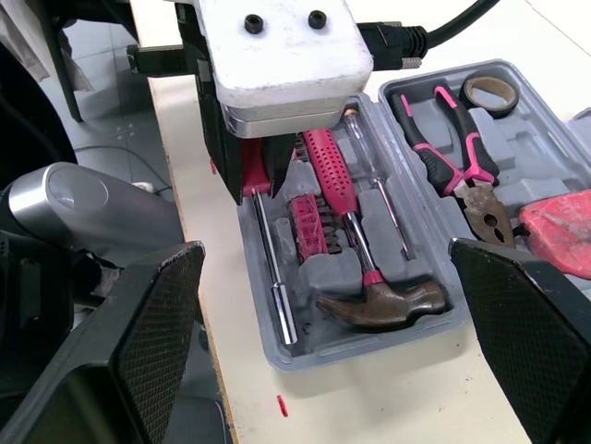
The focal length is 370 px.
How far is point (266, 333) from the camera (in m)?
0.212
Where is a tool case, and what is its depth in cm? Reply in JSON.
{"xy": [540, 153], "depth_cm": 26.3}
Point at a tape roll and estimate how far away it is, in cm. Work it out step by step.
Location: (493, 85)
Edges: (463, 85), (515, 105)
Span in the image = √((515 − 463)² + (105 − 85)²) = 56 px
True span ≈ 4.3 cm
Depth = focal length × true span ÷ span in the image = 370 × 4.3 ÷ 56 = 28.4 cm
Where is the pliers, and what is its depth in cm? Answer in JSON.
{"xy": [485, 213], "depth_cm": 23.6}
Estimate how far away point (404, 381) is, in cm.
20.4
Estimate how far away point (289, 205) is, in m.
0.251
